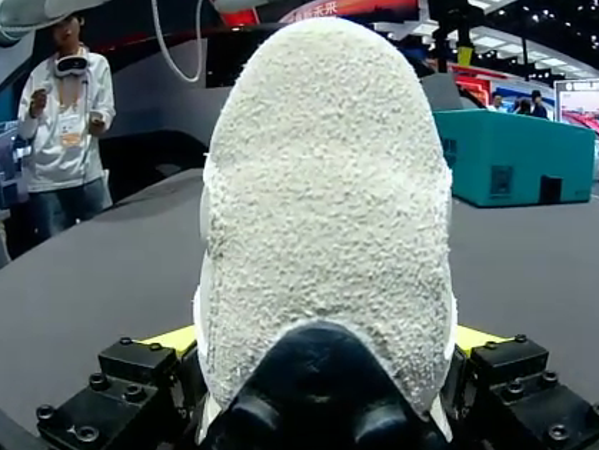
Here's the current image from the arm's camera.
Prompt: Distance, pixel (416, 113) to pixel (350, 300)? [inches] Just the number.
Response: 1.9

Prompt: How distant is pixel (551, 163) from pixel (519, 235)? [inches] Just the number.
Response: 8.3

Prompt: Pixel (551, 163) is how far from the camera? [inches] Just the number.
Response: 13.9

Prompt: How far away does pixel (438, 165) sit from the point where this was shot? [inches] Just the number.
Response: 2.7

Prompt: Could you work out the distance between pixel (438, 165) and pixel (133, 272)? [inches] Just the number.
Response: 9.9

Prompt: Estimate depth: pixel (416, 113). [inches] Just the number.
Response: 2.7

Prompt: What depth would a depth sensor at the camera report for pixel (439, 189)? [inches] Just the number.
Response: 2.7

